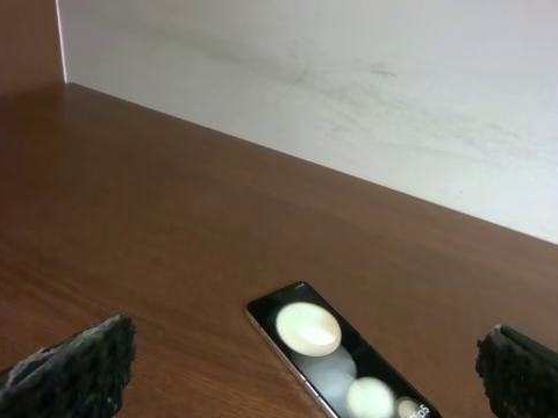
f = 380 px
To reach the phone @ <351, 381>, how far do I go left or right, up or down, forward or back?
Answer:
right by 2.8 centimeters, then down by 16.8 centimeters, then forward by 12.7 centimeters
